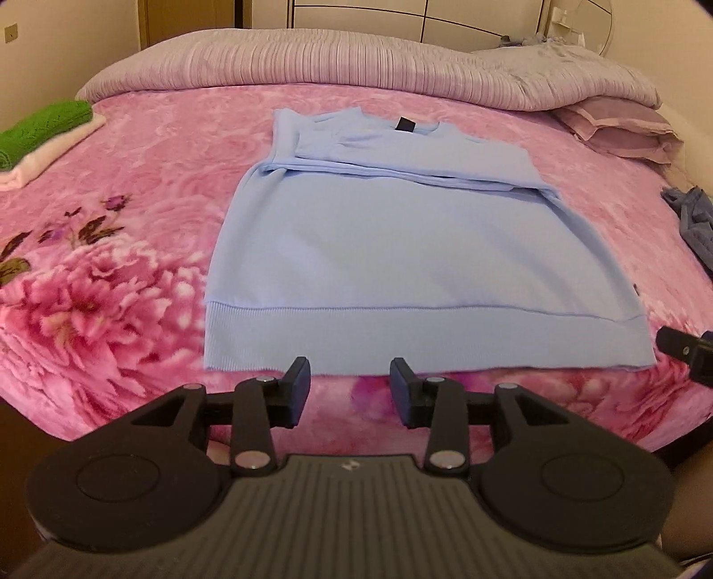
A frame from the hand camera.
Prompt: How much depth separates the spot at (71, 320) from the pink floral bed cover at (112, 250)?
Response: 5.7 cm

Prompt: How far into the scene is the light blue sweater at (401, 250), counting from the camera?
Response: 30.5 cm

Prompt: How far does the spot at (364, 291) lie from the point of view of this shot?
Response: 26.4 cm

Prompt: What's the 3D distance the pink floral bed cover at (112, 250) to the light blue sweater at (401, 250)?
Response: 28.9 cm

